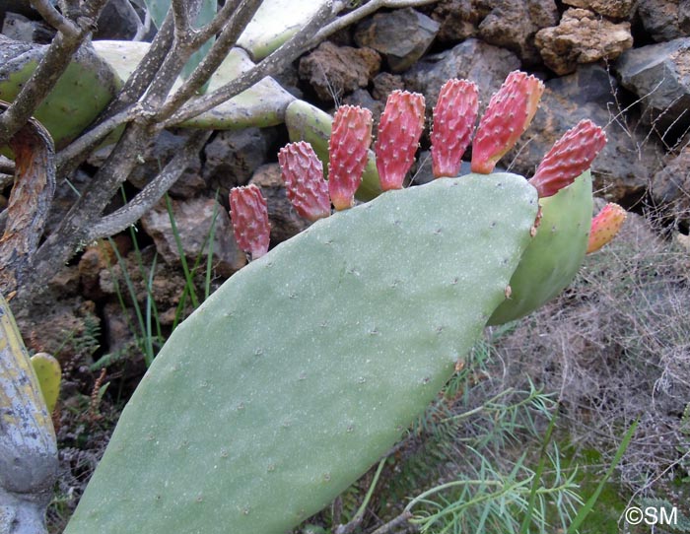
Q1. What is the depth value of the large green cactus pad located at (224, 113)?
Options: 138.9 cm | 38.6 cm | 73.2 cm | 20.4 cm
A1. 73.2 cm

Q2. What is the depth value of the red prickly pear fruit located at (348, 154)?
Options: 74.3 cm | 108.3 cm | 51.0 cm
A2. 51.0 cm

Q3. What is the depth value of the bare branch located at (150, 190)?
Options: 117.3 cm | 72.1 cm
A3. 72.1 cm

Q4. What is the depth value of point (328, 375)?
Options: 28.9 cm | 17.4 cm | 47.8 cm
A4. 47.8 cm

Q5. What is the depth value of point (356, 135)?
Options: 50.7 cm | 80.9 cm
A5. 50.7 cm

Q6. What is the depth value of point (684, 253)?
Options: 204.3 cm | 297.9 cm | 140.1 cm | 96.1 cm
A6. 96.1 cm

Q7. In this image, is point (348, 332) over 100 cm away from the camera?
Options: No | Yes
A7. No

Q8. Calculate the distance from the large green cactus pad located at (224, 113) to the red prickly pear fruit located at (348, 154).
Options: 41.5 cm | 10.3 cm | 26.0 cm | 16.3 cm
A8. 26.0 cm

